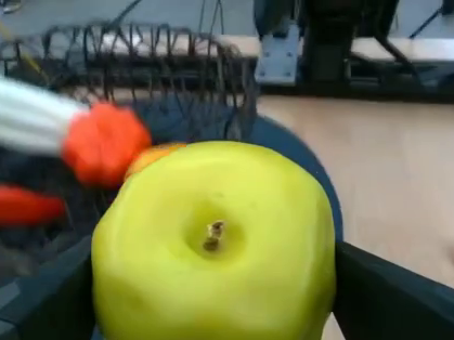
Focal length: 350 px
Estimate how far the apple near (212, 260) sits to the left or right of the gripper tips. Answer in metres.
Close to 0.003 m left.
